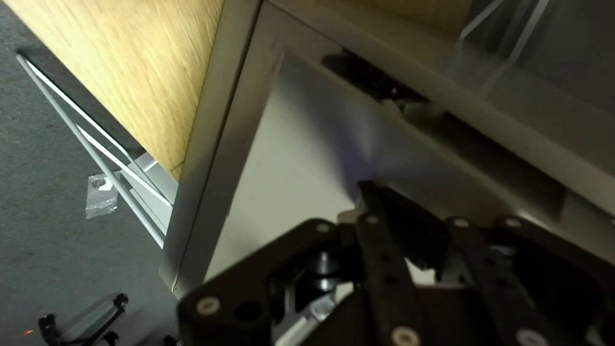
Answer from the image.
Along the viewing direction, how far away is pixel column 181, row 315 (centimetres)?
About 7.9 cm from the camera.

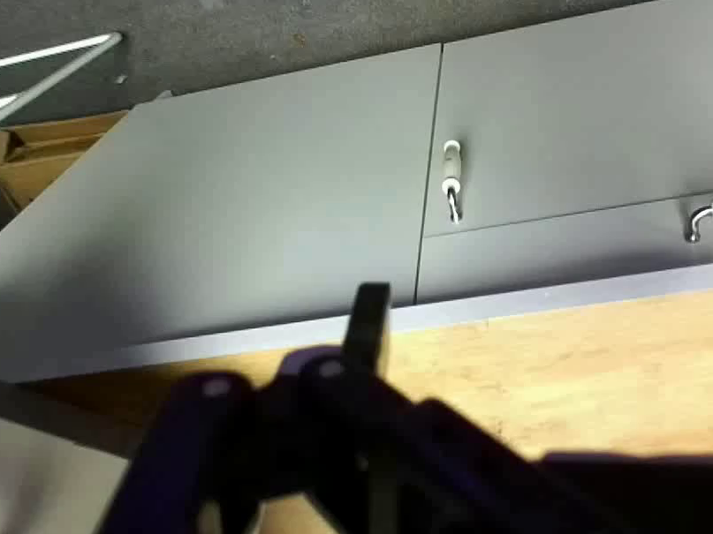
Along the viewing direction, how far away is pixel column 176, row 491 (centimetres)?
About 8.8 cm from the camera.

